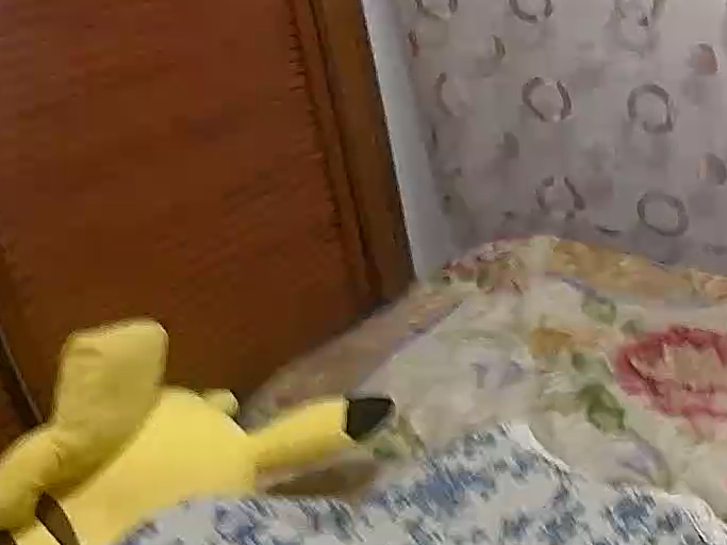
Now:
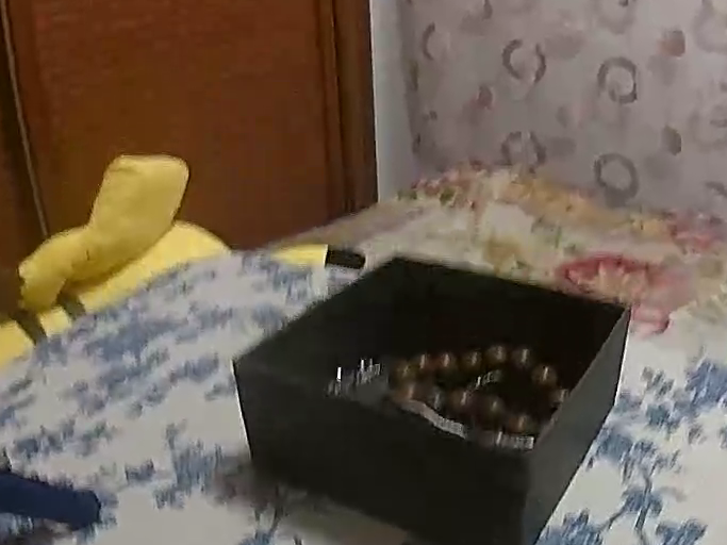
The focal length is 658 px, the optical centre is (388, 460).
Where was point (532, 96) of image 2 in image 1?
[561, 137]
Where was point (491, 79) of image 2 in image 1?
[515, 124]
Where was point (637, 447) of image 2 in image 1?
out of view
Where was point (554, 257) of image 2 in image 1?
[611, 340]
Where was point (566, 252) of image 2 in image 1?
[624, 332]
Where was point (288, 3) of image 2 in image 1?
[274, 82]
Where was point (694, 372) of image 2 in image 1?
out of view
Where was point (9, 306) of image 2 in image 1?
out of view
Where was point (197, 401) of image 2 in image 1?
out of view
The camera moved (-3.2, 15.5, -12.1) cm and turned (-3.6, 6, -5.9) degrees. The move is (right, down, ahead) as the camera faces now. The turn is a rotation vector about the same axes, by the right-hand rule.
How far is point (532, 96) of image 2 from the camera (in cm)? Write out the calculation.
Match in image 1: (561, 137)
Lens distortion: too large to triangulate
Estimated depth ~ 188.0 cm
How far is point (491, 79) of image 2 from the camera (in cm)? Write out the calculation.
Match in image 1: (515, 124)
Lens distortion: too large to triangulate
Estimated depth ~ 191.7 cm
